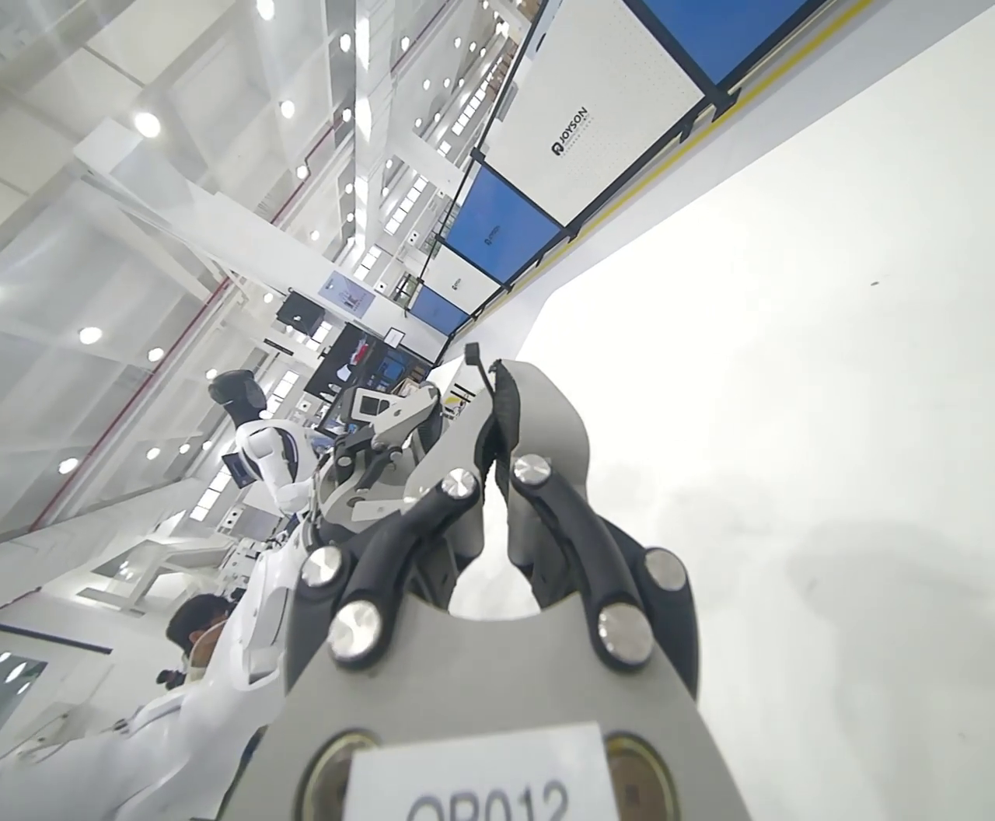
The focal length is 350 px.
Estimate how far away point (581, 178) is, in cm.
256.3
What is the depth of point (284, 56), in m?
3.95
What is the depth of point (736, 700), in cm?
16.5
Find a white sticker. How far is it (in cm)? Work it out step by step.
Pixel: (550, 773)
Edges: (350, 772), (608, 772)
Span in pixels = 608 − 350 = 258 px
Real span ≈ 3.3 cm
Distance = focal length × real span ÷ span in pixels = 350 × 3.3 ÷ 258 = 4.5 cm
